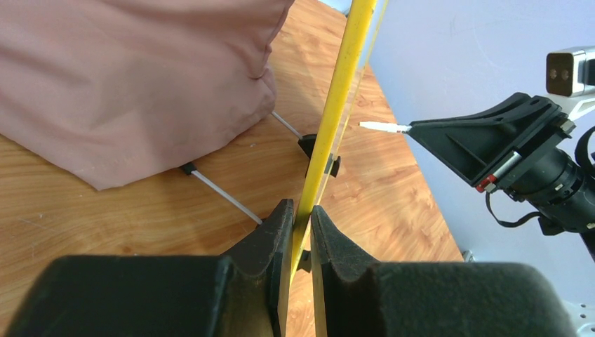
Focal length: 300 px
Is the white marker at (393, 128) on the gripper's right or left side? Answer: Right.
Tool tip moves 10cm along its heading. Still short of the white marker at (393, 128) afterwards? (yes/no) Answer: Yes.
